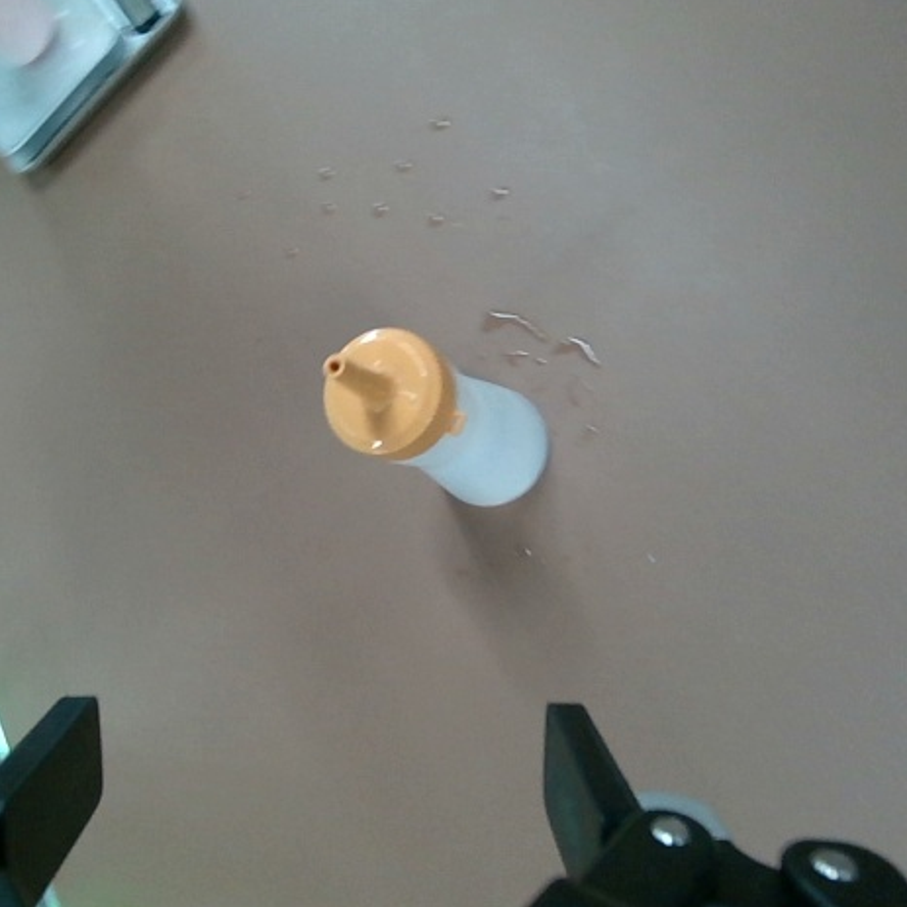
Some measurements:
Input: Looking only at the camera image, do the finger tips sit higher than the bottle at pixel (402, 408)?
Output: no
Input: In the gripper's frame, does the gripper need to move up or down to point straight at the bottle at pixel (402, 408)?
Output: up
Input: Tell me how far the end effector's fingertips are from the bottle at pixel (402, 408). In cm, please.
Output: roughly 15.6 cm
